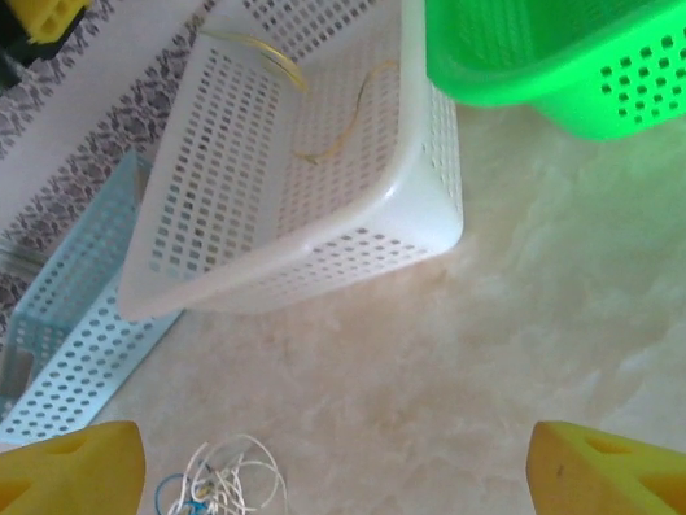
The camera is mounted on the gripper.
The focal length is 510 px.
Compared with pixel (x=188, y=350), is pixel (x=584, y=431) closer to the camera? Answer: Yes.
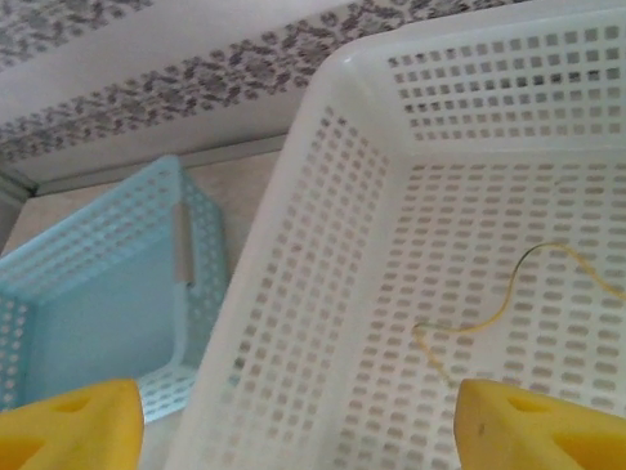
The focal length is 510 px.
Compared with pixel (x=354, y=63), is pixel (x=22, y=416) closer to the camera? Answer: Yes.
